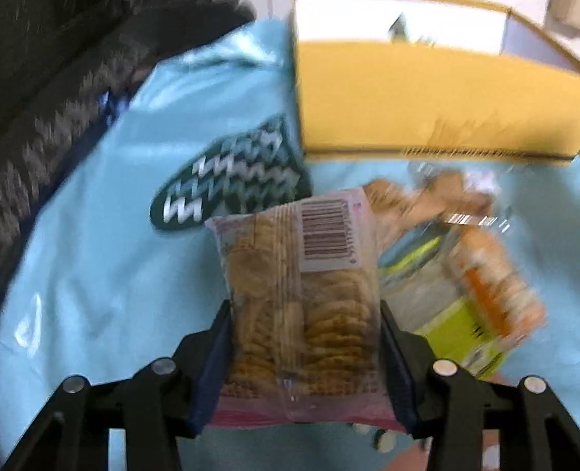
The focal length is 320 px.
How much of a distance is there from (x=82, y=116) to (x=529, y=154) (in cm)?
48.5

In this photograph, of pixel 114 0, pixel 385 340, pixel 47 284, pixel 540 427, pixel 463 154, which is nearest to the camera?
pixel 540 427

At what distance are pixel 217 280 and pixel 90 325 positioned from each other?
0.362ft

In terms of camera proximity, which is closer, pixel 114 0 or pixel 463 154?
pixel 463 154

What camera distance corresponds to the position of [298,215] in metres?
0.121

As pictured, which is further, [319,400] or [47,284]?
[47,284]

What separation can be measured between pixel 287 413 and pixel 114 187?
28.7 centimetres

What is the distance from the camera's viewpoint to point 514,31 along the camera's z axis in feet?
0.995

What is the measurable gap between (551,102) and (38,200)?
48.2 centimetres

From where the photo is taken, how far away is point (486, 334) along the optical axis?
172 millimetres

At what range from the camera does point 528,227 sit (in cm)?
22.7

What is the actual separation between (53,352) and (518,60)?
425 millimetres

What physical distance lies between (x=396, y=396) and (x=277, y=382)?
3.9 cm

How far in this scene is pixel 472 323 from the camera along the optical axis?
175 millimetres

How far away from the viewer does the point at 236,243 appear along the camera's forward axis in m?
0.117

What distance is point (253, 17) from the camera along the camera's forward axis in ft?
1.201

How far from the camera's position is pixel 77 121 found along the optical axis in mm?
273

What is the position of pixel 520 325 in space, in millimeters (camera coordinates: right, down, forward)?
(134, 54, 146)

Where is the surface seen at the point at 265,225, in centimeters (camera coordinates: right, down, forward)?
(-0.9, -0.4, 12.1)

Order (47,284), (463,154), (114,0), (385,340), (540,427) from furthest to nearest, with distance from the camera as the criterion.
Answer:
(114,0) → (463,154) → (47,284) → (385,340) → (540,427)

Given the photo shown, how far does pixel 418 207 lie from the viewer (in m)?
0.219

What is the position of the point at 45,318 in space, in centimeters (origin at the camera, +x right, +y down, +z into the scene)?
(-19.1, 6.6, 18.9)
